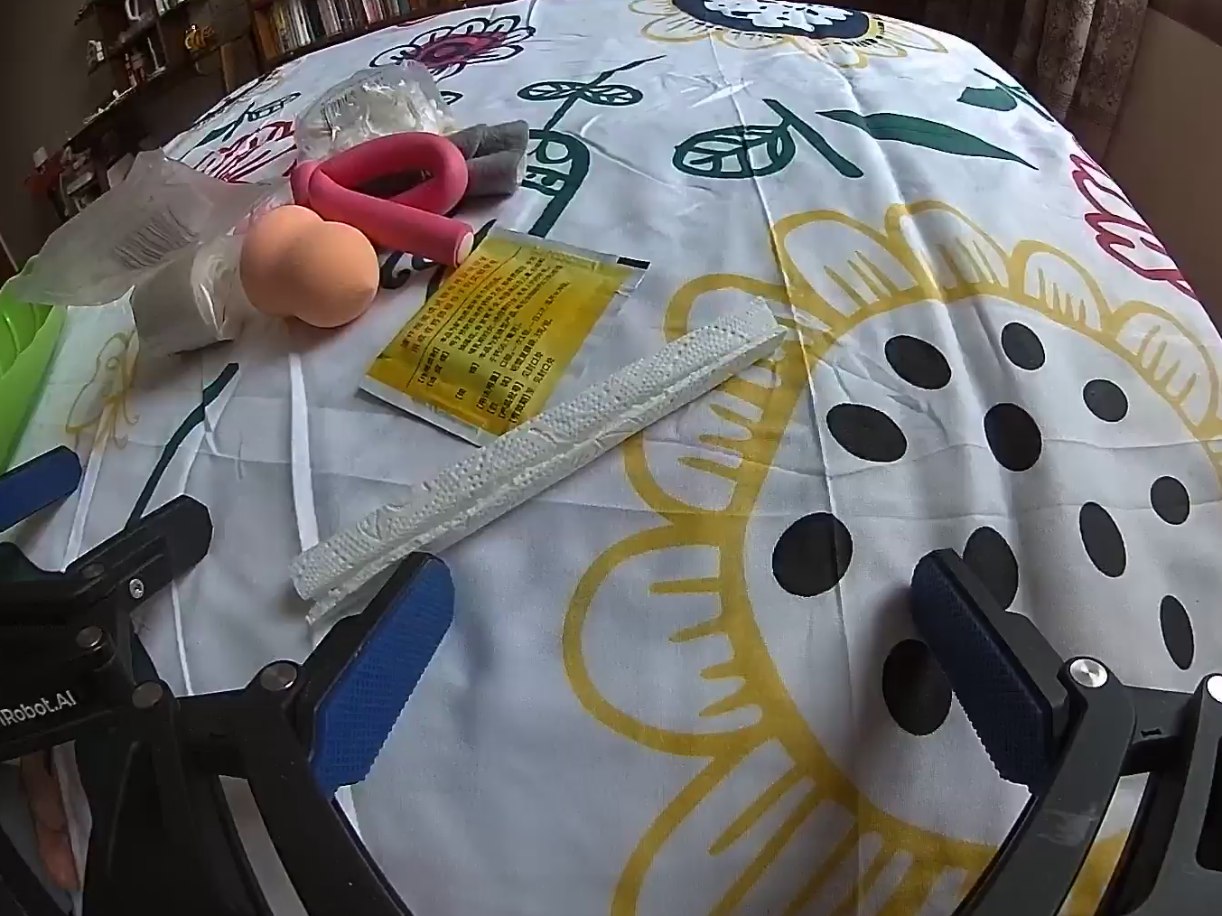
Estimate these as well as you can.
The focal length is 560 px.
If the peach gourd-shaped sponge at (316, 270) were knocked straight sideways toward the farther of the photo's left and right edges, which edge would it head for, right or left?

right

Imagine arms parked at each side of the frame. Which arm, right or left, would need to stretch more to reach the peach gourd-shaped sponge at (316, 270)?

right

